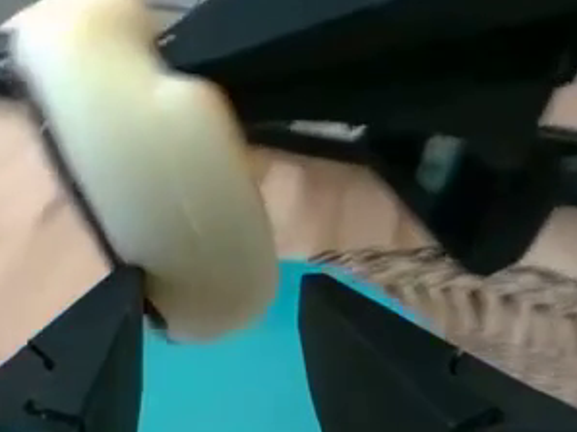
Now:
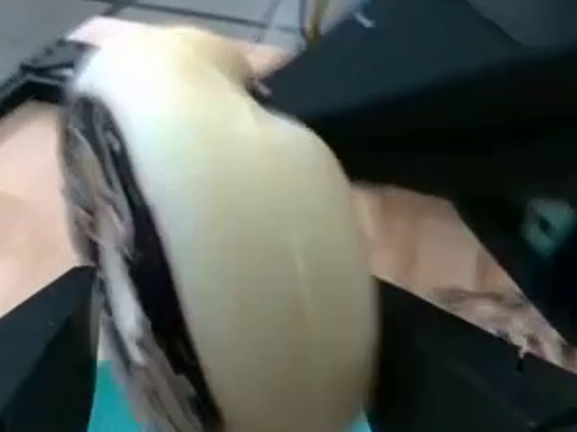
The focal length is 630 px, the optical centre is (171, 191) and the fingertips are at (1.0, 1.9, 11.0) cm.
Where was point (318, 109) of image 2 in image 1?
[207, 59]
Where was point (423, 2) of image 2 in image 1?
out of view
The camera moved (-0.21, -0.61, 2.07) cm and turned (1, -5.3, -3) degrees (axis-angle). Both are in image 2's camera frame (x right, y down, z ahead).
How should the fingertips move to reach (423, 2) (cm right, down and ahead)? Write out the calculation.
In image 1: out of view, so can't triangulate
Estimated depth ≈ 10.1 cm
Right of the camera = (x - centre x) × depth / focal length = (423 - 171) × 10.1 / 630 = 4.0 cm
Down from the camera = (y - centre y) × depth / focal length = (2 - 191) × 10.1 / 630 = -3.0 cm
Offset = (right, down, depth) - fingertips = (4.0, -3.0, 10.1) - (1.0, 1.9, 11.0) = (3.0, -4.9, -0.9) cm
Between the fingers? no
